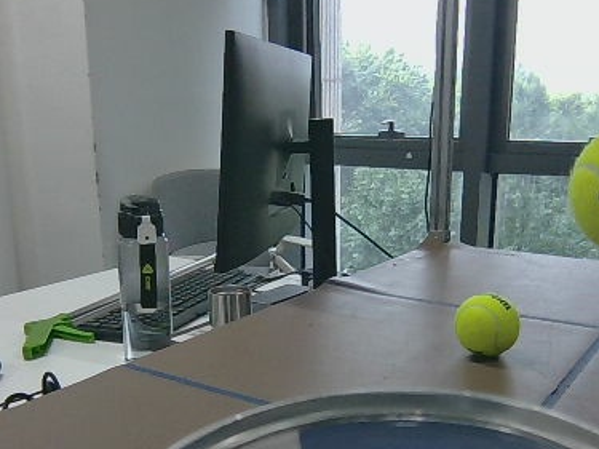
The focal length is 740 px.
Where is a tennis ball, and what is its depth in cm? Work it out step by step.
Pixel: (487, 323)
Opposite edges: (456, 325), (519, 325)
Size in the image = 519 - 456 = 63 px
True size ≈ 6.5 cm
Depth = focal length · true size / size in the image = 740 · 6.5 / 63 = 76.3 cm
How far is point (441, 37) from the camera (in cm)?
126.1
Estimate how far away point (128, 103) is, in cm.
237.2
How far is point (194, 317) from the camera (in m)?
1.251
